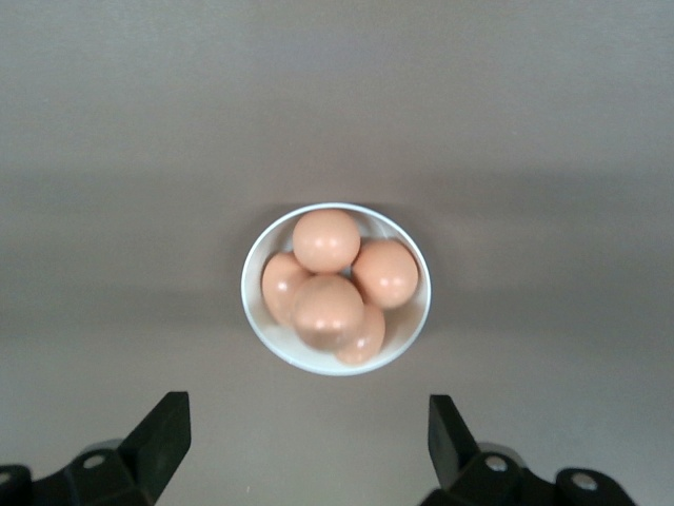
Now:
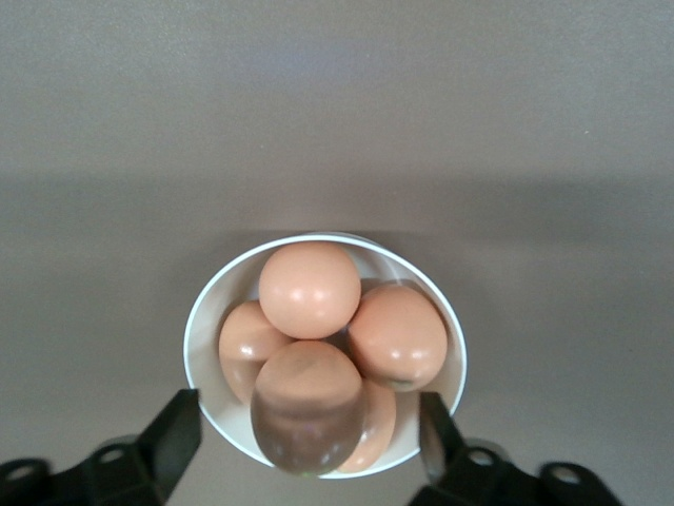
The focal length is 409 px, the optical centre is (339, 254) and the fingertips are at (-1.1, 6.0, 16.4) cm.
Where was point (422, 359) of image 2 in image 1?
[402, 287]
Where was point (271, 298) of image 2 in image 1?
[300, 246]
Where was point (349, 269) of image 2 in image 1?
[353, 227]
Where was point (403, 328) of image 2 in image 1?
[389, 266]
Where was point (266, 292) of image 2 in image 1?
[297, 242]
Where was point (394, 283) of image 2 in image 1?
[383, 238]
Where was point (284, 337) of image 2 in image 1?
[309, 274]
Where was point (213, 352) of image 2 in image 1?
[258, 288]
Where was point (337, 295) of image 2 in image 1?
[345, 243]
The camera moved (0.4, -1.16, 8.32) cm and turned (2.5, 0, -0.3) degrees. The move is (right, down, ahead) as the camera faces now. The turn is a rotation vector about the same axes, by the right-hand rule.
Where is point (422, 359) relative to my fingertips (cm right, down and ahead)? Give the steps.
Same point in image 1: (402, 287)
Lens distortion: small
Corrected for the turn = (402, 287) rotated by (-2.5, 0, 0.3) degrees = (402, 305)
Shift in y = 305 - 359 = -54 px
Pixels from centre = 305 - 254 = 51 px
Depth = (focal length * move down - pixels from centre * move ahead) / shift = (409 * (-1.16) - 51 * 8.32) / (-54) = (-474.44 - 424.32) / (-54) = -898.76 / (-54) = 16.6 cm
Right of the camera = (x - centre x) * depth / focal length = (422 - 339) * 16.6 / 409 = 3.4 cm
Down from the camera = (y - centre y) * depth / focal length = (359 - 254) * 16.6 / 409 = 4.3 cm
From the fingertips = (right, down, depth) - fingertips = (3.4, 4.3, 16.6) - (-1.1, 6.0, 16.4) = (4.5, -1.7, 0.2) cm
Is that point where the fingertips would close? maybe
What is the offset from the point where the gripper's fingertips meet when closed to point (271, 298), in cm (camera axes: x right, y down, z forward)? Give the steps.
Same point in image 1: (300, 246)
Lens distortion: small
Corrected for the turn = (300, 246) rotated by (-2.5, 0, 0.3) degrees = (300, 264)
Shift in y = 264 - 298 = -34 px
Pixels from centre = 264 - 254 = 10 px
Depth = (focal length * move down - pixels from centre * move ahead) / shift = (409 * (-1.16) - 10 * 8.32) / (-34) = (-474.44 - 83.2) / (-34) = -557.64 / (-34) = 16.4 cm
Right of the camera = (x - centre x) * depth / focal length = (271 - 339) * 16.4 / 409 = -2.7 cm
Down from the camera = (y - centre y) * depth / focal length = (298 - 254) * 16.4 / 409 = 1.8 cm
From the fingertips = (right, down, depth) - fingertips = (-2.7, 1.8, 16.4) - (-1.1, 6.0, 16.4) = (-1.6, -4.2, 0.0) cm
Is that point where the fingertips would close? no
